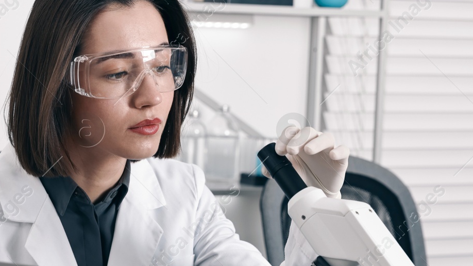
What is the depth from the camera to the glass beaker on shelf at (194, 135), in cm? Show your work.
Edge pixels: (195, 108), (192, 163)
Actual size parallel to the image plane ≈ 21.6 cm
Apparent size = sqrt((195 - 192)^2 + (163 - 108)^2) = 55 px
Focal length ≈ 780 px
Distance from the camera = focal length * actual size / apparent size = 780 * 21.6 / 55 = 306.3 cm
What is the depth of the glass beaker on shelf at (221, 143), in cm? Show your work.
Edge pixels: (222, 106), (221, 190)
Actual size parallel to the image plane ≈ 33.0 cm
Apparent size = sqrt((222 - 221)^2 + (190 - 106)^2) = 84 px
Distance from the camera = focal length * actual size / apparent size = 780 * 33.0 / 84 = 306.4 cm
